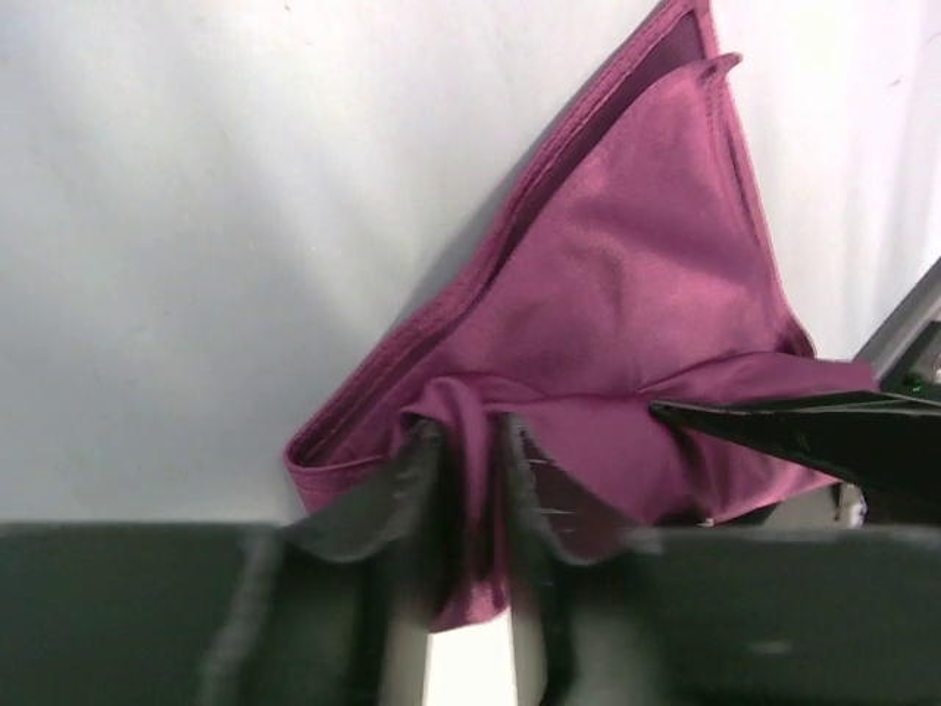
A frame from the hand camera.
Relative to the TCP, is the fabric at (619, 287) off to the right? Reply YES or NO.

YES

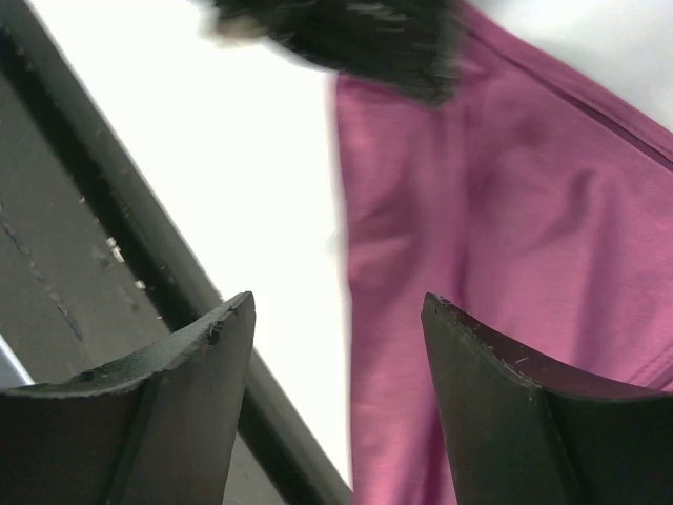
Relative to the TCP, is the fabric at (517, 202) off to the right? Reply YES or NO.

YES

